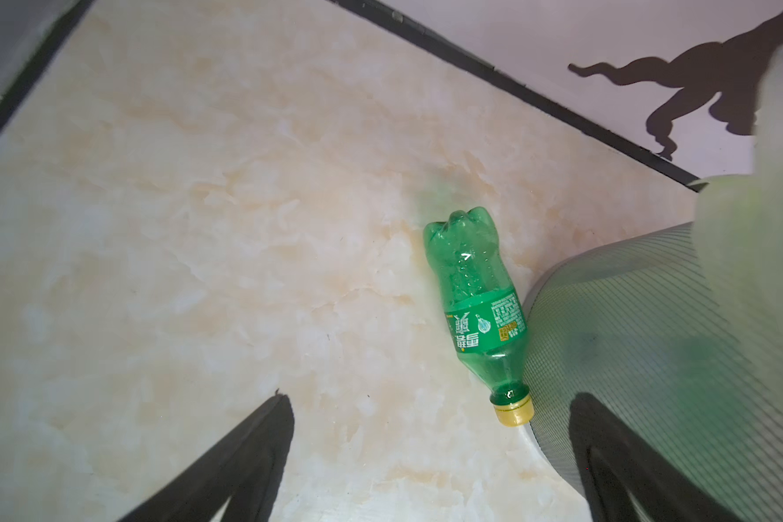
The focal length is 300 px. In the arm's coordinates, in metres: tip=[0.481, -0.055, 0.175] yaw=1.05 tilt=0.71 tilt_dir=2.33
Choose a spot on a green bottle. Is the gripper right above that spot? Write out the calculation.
Green bottle: pixel (483, 311)
Spot straight below the gripper: (378, 351)
Error right in the image ≈ 0.071 m
Error up in the image ≈ 0.031 m
Image right, in the arm's axes = (cos(yaw), sin(yaw)) = (cos(1.05), sin(1.05)) = (0.498, 0.867)
Image up, in the arm's axes = (-sin(yaw), cos(yaw)) = (-0.867, 0.498)
Move = error right × image right + error up × image up = 0.071 × (0.498, 0.867) + 0.031 × (-0.867, 0.498) = (0.008, 0.077) m
New position = tip + move = (0.481, -0.055) + (0.008, 0.077) = (0.489, 0.022) m
Distance to move = √(0.008² + 0.077²) = 0.077 m
Lined up (within 0.02 m)? 0.077 ≥ 0.02, so no
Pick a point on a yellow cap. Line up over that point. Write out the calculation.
Yellow cap: pixel (516, 414)
Spot straight below the gripper: (378, 351)
Error right in the image ≈ 0.103 m
Error up in the image ≈ -0.042 m
Image right, in the arm's axes = (cos(yaw), sin(yaw)) = (cos(1.05), sin(1.05)) = (0.498, 0.867)
Image up, in the arm's axes = (-sin(yaw), cos(yaw)) = (-0.867, 0.498)
Move = error right × image right + error up × image up = 0.103 × (0.498, 0.867) + (-0.042) × (-0.867, 0.498) = (0.088, 0.068) m
New position = tip + move = (0.481, -0.055) + (0.088, 0.068) = (0.569, 0.013) m
Distance to move = √(0.088² + 0.068²) = 0.111 m
Already lined up (within 0.02 m)? 0.111 ≥ 0.02, so no
